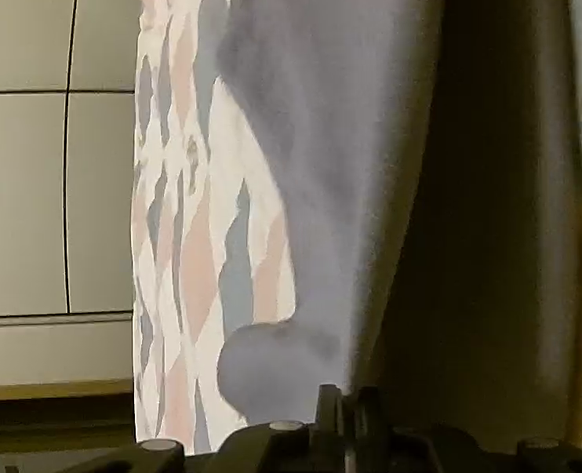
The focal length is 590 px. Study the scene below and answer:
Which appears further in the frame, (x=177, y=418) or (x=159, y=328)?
(x=159, y=328)

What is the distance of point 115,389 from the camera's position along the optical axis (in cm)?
225.1

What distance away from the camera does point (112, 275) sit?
7.259 ft

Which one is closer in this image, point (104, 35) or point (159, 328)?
point (159, 328)

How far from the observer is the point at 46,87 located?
2044 millimetres

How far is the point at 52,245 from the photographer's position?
2126 mm

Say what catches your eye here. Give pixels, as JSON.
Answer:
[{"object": "grey-lavender garment", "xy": [343, 72]}, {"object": "patchwork quilt", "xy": [186, 198]}]

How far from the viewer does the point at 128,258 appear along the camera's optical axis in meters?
2.224

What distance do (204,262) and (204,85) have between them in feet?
0.564

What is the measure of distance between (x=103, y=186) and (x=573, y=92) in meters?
2.201

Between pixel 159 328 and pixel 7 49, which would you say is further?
pixel 7 49

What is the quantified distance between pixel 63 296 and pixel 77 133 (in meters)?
0.627

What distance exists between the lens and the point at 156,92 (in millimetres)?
881

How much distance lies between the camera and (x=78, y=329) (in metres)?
2.190

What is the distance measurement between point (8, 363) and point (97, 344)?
1.273 feet

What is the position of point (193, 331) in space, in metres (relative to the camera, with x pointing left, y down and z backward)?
(0.104, 0.099, -0.604)

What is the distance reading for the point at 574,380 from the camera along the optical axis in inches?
4.31

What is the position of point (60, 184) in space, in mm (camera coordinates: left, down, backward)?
(881, -201, -2107)
